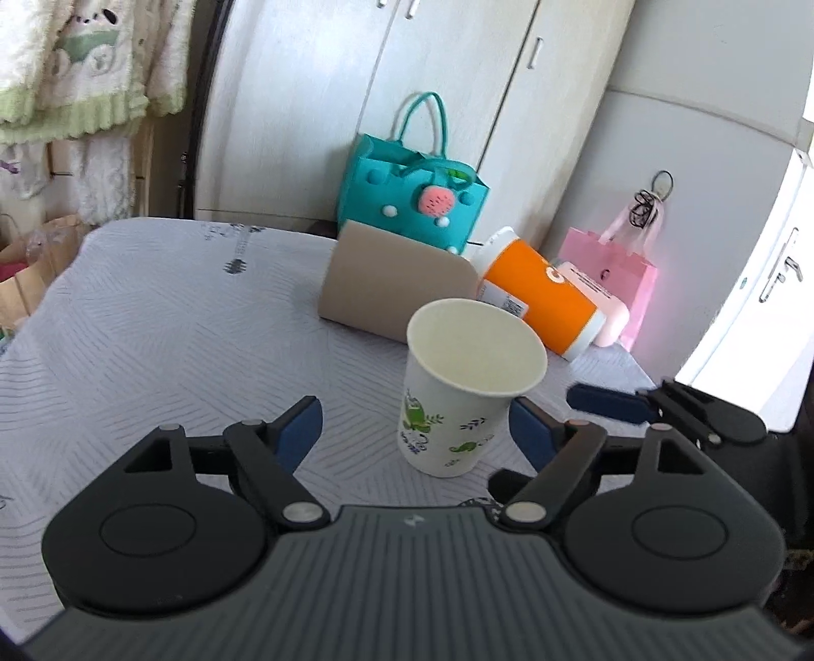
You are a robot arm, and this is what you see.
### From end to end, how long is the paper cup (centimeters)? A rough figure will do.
9

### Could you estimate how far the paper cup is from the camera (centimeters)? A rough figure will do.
19

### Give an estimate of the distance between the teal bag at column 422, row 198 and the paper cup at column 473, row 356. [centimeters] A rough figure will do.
58

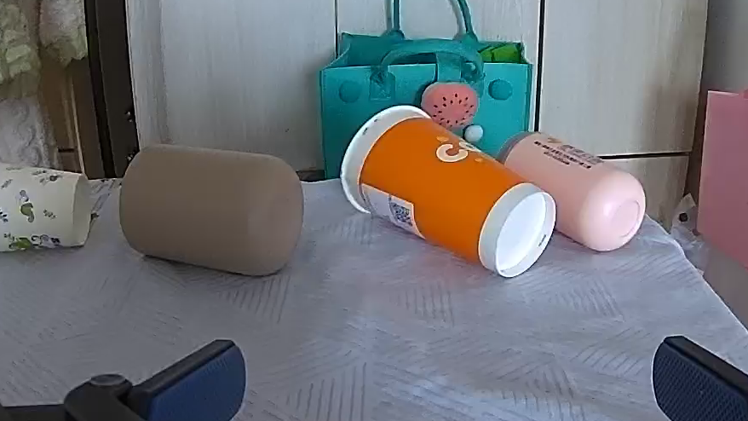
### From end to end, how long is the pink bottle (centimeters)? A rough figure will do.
11

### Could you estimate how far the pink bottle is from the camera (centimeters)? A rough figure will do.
41

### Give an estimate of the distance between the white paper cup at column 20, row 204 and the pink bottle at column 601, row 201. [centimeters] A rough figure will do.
39

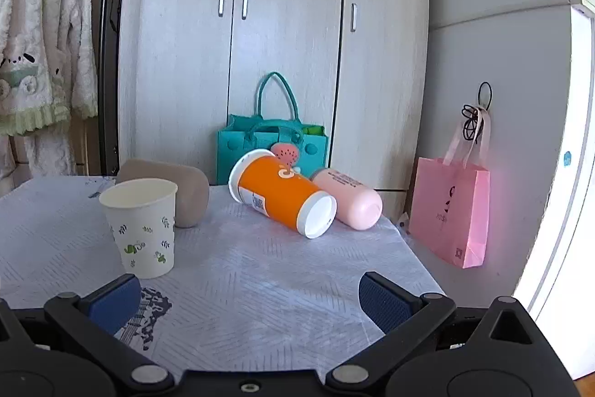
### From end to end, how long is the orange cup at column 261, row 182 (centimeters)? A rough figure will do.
15

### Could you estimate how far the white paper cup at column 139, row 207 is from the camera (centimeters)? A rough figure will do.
27

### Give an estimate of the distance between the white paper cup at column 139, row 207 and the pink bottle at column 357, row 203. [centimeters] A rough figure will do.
27

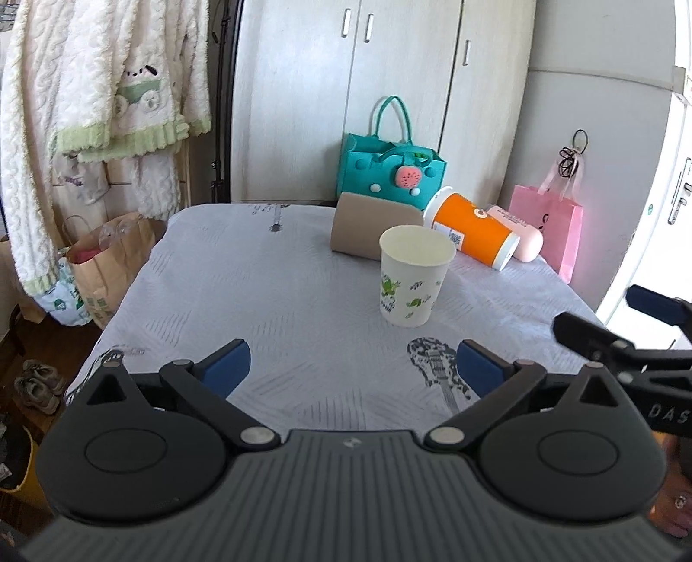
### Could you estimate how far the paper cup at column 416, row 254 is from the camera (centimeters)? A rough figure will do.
27

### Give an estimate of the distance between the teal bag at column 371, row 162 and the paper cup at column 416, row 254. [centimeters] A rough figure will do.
60

